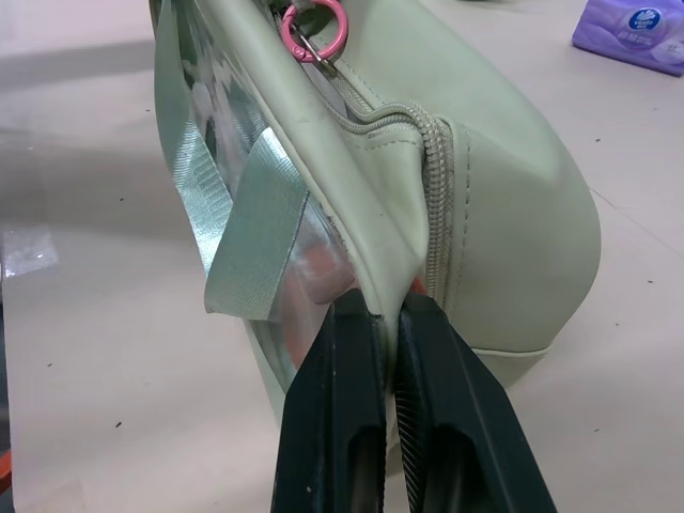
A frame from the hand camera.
In this image, the depth of point (35, 347) is roughly 21 centimeters.
The depth of point (596, 33) exceeds that of point (96, 468) by 31 centimeters.
Point (214, 433) sits 19 centimeters from the camera.
The range from the camera to point (56, 193) is 29 centimeters.
Point (500, 296) lies at roughly 12 centimeters from the camera.
Point (495, 76) sits 11 centimeters from the camera.
